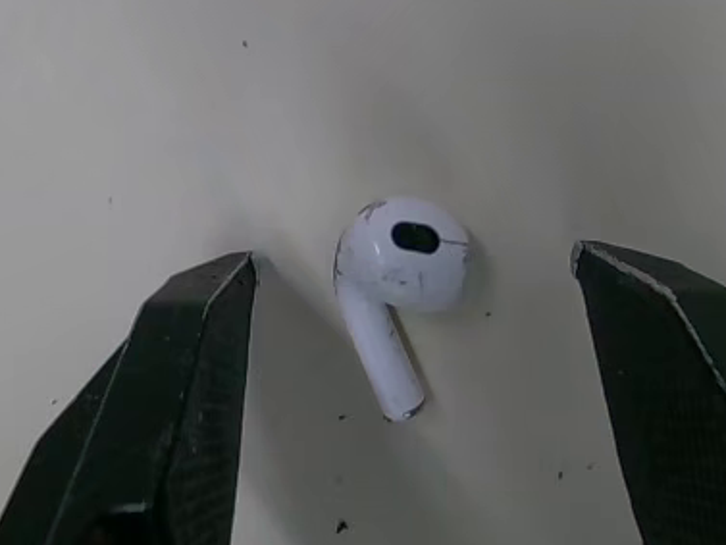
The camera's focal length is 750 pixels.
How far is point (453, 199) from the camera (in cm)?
10.2
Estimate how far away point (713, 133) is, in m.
0.103
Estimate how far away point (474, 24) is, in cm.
10.1
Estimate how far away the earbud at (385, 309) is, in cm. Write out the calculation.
Physical span: about 2.4 cm
Endpoints: (365, 368), (423, 201)
Apparent span = sqrt((423 - 365)^2 + (368 - 201)^2) = 177 px
Depth = focal length * physical span / apparent span = 750 * 2.4 / 177 = 10.2 cm
